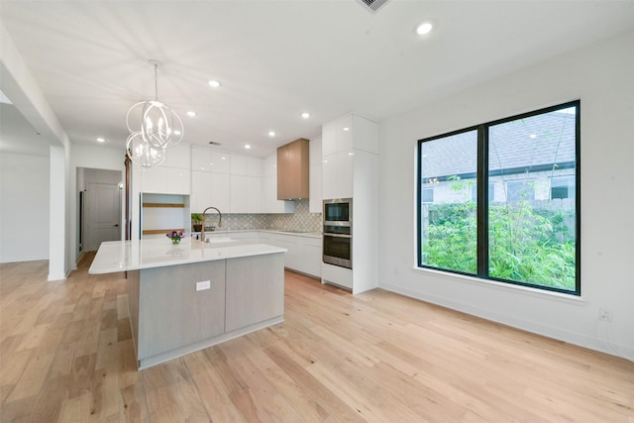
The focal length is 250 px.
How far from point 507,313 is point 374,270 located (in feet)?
5.99

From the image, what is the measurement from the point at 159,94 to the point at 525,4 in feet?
12.5

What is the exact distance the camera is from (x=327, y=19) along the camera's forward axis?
1.99 meters

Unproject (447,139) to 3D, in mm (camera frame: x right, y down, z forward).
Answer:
(1834, -1018, 3516)

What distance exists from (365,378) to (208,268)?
5.36ft

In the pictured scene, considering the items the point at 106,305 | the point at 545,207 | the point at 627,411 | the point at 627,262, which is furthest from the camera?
the point at 106,305

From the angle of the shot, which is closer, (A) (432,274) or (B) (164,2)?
(B) (164,2)

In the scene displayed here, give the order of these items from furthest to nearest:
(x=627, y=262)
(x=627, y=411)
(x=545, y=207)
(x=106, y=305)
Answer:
(x=106, y=305) → (x=545, y=207) → (x=627, y=262) → (x=627, y=411)

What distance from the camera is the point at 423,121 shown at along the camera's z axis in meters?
3.66

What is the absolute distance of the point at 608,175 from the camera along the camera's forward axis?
227cm

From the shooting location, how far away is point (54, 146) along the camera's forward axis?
4.54m

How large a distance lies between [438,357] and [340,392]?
1.02m

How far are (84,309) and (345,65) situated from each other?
14.4 feet

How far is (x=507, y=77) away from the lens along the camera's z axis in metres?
2.85

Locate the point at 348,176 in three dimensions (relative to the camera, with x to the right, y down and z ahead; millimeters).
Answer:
(494, -549, 3953)

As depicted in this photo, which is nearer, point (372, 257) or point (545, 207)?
point (545, 207)

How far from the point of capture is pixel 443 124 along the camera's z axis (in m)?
3.45

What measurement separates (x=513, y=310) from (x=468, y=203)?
4.37ft

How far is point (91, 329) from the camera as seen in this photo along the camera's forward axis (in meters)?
2.71

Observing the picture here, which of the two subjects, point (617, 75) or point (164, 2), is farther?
point (617, 75)

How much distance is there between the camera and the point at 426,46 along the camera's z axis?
91.0 inches

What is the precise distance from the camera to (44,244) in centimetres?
644

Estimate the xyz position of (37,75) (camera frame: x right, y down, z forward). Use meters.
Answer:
(-3.05, -1.48, 2.72)
